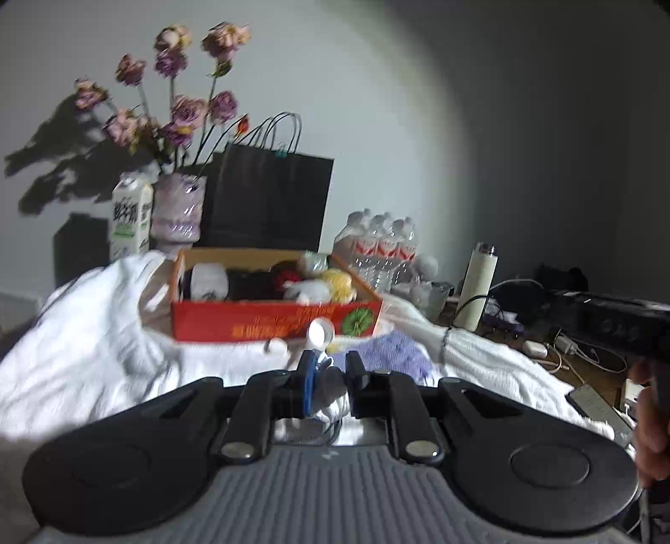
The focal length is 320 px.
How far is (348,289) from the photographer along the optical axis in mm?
534

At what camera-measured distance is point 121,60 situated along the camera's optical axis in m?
0.40

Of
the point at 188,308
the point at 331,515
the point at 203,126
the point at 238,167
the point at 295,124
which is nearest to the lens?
the point at 331,515

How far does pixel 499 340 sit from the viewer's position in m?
0.67

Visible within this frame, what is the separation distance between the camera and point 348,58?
0.70 metres

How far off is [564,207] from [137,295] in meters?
1.46

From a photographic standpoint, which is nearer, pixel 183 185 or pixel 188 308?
pixel 188 308

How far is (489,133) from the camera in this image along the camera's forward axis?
87.1cm

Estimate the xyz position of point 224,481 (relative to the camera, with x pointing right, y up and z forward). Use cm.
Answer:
(-2.0, -3.8, 4.5)

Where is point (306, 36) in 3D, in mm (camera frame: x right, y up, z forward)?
(-73, 622, 658)

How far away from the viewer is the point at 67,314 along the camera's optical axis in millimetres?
302

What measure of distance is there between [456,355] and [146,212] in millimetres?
648

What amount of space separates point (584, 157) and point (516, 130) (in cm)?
49.0

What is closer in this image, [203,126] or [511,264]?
[203,126]

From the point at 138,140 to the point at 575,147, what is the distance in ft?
5.05

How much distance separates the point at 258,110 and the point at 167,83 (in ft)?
0.84

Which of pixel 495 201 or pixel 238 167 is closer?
pixel 238 167

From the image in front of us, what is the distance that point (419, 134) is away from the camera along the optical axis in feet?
2.67

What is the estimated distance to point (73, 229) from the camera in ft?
2.08

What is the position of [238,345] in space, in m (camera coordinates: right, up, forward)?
(-0.138, -0.104, 0.427)

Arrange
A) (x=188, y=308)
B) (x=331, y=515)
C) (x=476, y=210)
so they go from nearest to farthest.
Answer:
(x=331, y=515)
(x=188, y=308)
(x=476, y=210)

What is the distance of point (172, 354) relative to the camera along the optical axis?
1.168 ft

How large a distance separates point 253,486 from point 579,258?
1618 mm
